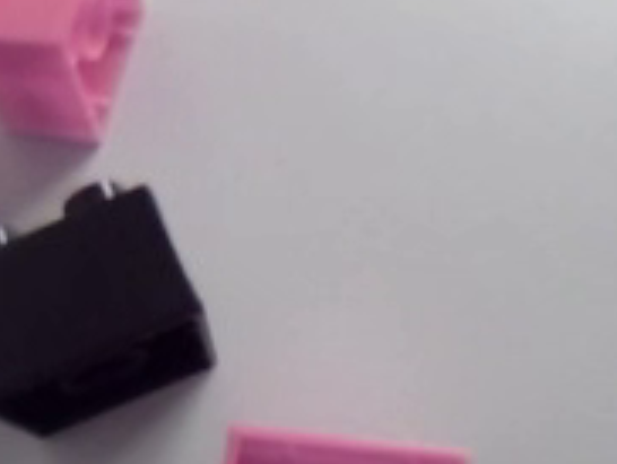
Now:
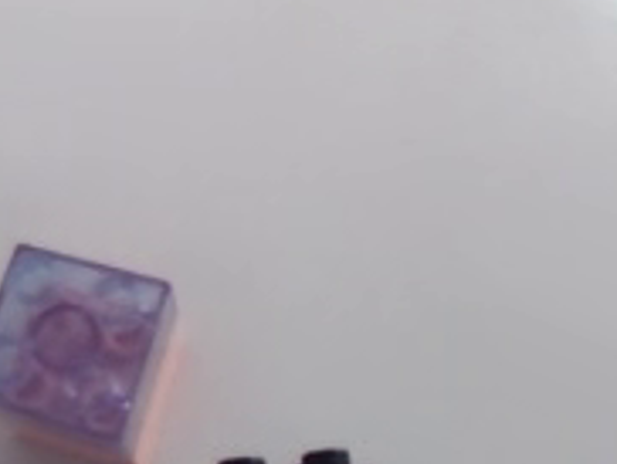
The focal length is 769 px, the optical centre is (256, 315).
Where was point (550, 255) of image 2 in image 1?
out of view
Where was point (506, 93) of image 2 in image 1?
out of view
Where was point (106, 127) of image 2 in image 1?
out of view
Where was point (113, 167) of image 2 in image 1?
out of view
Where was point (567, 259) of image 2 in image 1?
out of view
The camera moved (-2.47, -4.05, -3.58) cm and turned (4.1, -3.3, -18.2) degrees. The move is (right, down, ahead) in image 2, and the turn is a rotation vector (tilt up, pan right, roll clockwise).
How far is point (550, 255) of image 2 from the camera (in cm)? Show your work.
Match in image 1: out of view, so can't triangulate
Depth ≈ 18.7 cm
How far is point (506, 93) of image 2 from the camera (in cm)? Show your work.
Match in image 1: out of view, so can't triangulate
Depth ≈ 20.2 cm
